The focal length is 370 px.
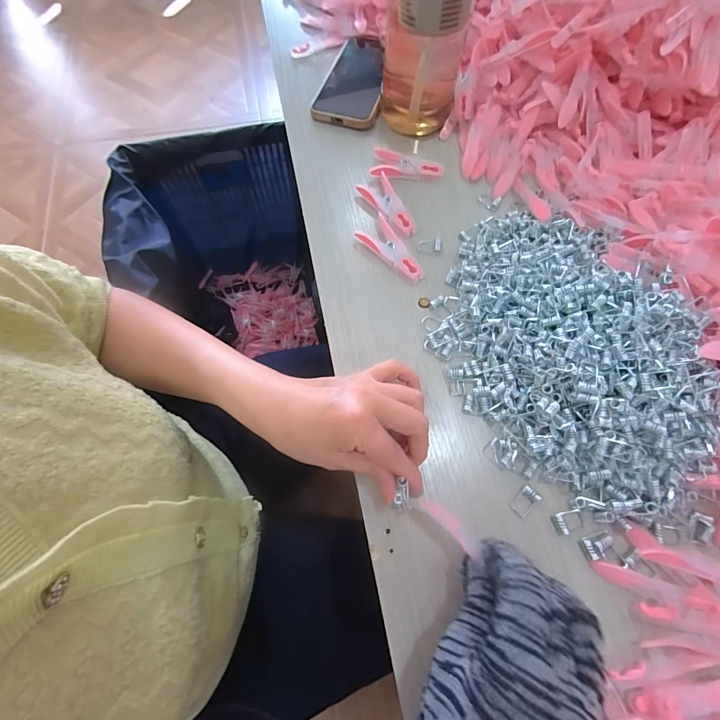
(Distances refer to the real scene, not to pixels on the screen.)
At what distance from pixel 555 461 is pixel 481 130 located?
347mm

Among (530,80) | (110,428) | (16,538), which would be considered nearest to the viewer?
(16,538)

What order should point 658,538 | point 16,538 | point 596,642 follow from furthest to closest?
point 658,538
point 596,642
point 16,538

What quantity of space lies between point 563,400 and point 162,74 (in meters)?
2.165

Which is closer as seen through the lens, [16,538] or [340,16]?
[16,538]

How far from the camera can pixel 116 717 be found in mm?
176

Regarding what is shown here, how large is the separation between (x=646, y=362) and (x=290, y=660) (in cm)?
48.5

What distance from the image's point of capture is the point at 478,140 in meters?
0.404

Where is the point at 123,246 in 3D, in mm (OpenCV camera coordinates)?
(-501, -241, 788)

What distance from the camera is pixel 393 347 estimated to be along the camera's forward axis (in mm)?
334

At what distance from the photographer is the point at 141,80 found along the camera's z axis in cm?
164.9

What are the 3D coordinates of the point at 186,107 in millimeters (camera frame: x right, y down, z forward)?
(-715, -1044, 1534)

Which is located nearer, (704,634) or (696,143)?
(704,634)

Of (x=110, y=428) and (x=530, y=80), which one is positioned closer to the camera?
(x=110, y=428)

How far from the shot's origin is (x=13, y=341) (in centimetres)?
20.7

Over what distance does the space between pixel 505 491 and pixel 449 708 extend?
0.464 feet

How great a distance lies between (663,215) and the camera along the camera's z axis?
342 millimetres

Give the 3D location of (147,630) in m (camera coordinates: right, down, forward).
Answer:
(-0.116, 0.148, 0.203)

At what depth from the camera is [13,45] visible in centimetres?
168.8

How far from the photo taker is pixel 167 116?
1521 millimetres

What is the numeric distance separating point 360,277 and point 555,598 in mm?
288

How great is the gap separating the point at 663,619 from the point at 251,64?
81.29 inches

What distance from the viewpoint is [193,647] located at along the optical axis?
0.228m
